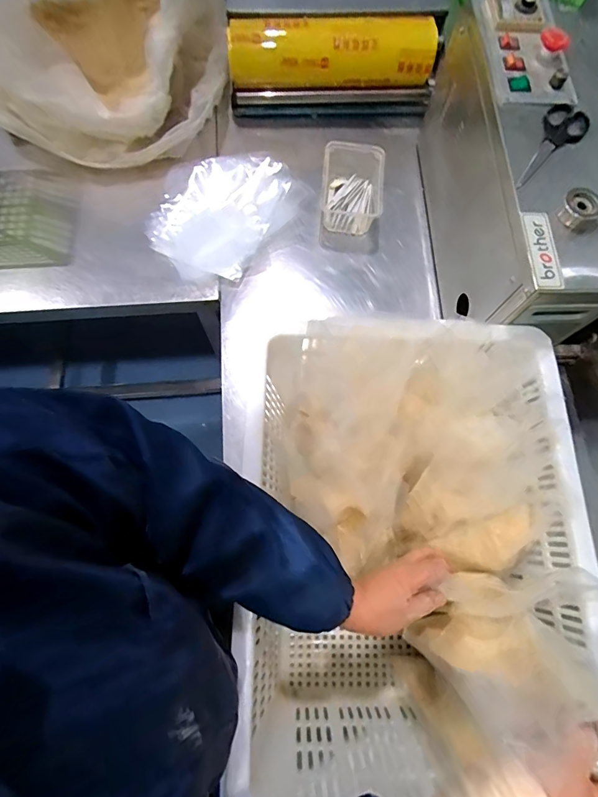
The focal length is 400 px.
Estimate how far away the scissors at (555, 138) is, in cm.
52.4
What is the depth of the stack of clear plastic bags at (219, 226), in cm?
79.1
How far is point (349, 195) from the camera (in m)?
0.751
